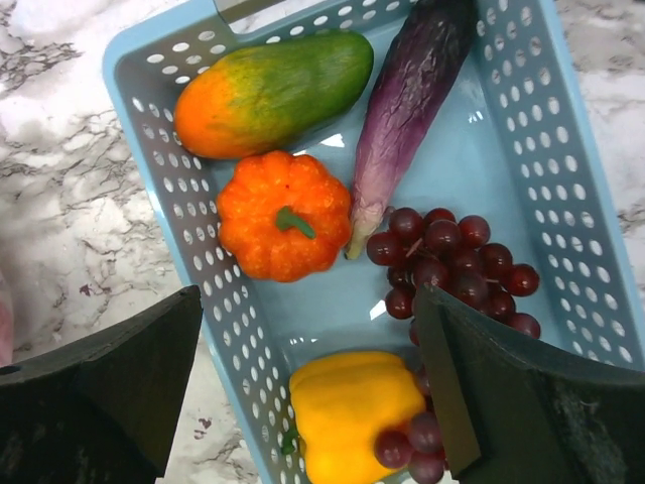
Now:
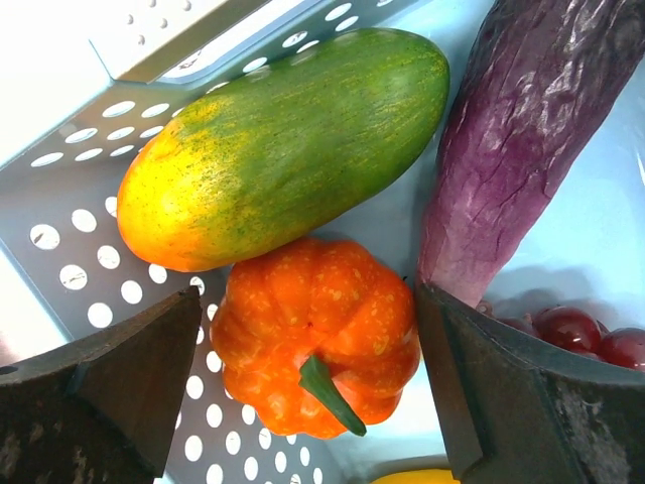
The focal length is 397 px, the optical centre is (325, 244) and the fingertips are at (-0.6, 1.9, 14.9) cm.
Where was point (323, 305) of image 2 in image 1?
[297, 173]
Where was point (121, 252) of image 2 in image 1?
[169, 136]
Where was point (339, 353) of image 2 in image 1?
[302, 205]
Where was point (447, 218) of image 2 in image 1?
[372, 137]
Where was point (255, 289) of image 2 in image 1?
[255, 163]
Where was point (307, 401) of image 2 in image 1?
[278, 240]
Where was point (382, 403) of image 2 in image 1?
[325, 244]
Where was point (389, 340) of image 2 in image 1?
[333, 200]
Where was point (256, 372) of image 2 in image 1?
[247, 217]
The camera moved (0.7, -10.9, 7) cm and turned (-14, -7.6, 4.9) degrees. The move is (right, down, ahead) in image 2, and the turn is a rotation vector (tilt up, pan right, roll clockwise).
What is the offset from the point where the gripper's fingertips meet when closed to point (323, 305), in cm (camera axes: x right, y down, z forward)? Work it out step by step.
In image 1: (297, 173)
Lens distortion: small
With the camera's turn undone = (297, 173) rotated by (14, 7.6, -4.9) degrees = (339, 67)
Shift in y = 67 − 305 = -238 px
Pixels from centre = 67 − 244 = -177 px
Depth = (focal length × move down − pixels from centre × move ahead) ÷ shift = (397 × (-10.9) − (-177) × 7) ÷ (-238) = (-4327.3 − (-1239)) ÷ (-238) = -3088.3 ÷ (-238) = 13.0 cm
Right of the camera = (x − centre x) × depth ÷ focal length = (323 − 325) × 13.0 ÷ 397 = -0.1 cm
Down from the camera = (y − centre y) × depth ÷ focal length = (305 − 244) × 13.0 ÷ 397 = 2.0 cm
Offset = (right, down, depth) − fingertips = (-0.1, 2.0, 13.0) − (-0.6, 1.9, 14.9) = (0.5, 0.1, -1.9) cm
Between the fingers? maybe
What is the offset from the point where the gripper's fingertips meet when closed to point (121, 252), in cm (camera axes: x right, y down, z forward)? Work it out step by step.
In image 1: (169, 136)
Lens distortion: small
With the camera's turn undone = (169, 136) rotated by (14, 7.6, -4.9) degrees = (202, 43)
Shift in y = 43 − 252 = -209 px
Pixels from centre = 43 − 244 = -201 px
Depth = (focal length × move down − pixels from centre × move ahead) ÷ shift = (397 × (-10.9) − (-201) × 7) ÷ (-209) = (-4327.3 − (-1407)) ÷ (-209) = -2920.3 ÷ (-209) = 14.0 cm
Right of the camera = (x − centre x) × depth ÷ focal length = (121 − 325) × 14.0 ÷ 397 = -7.2 cm
Down from the camera = (y − centre y) × depth ÷ focal length = (252 − 244) × 14.0 ÷ 397 = 0.3 cm
Offset = (right, down, depth) − fingertips = (-7.2, 0.3, 14.0) − (-0.6, 1.9, 14.9) = (-6.6, -1.6, -0.9) cm
Between the fingers? no
